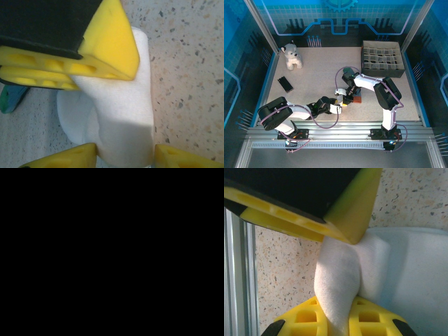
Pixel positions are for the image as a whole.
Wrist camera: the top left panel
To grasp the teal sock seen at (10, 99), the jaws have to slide left.
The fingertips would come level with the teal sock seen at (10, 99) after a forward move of 0.18 metres.
